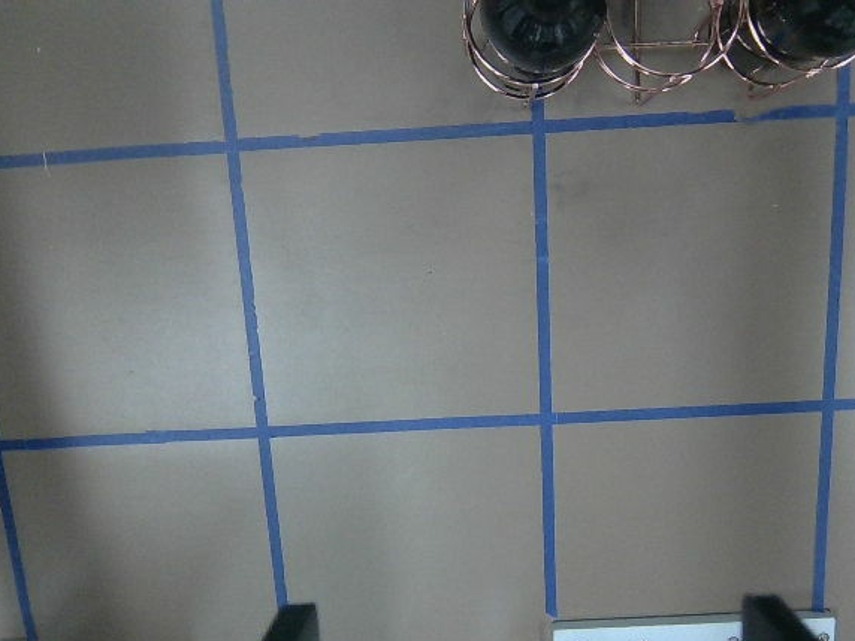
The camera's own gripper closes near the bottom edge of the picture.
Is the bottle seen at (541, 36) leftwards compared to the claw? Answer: No
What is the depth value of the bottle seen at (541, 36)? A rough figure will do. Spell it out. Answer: Thirty-eight centimetres
